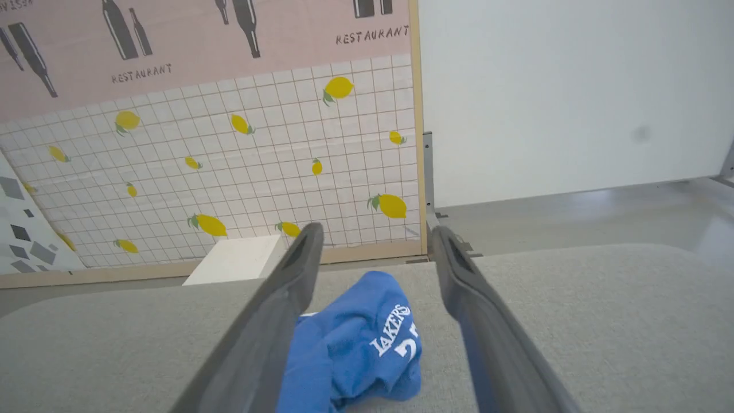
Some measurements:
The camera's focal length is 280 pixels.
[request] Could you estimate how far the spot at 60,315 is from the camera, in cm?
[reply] Roughly 39.1 cm.
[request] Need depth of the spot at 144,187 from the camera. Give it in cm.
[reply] It's about 84.3 cm away.
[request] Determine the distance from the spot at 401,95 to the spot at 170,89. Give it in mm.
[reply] Best guess: 590 mm.
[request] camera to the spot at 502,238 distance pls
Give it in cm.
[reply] It's roughly 98.5 cm from the lens.
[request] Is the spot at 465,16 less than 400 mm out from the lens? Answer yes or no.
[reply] No
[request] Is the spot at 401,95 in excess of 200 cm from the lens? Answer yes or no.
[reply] No
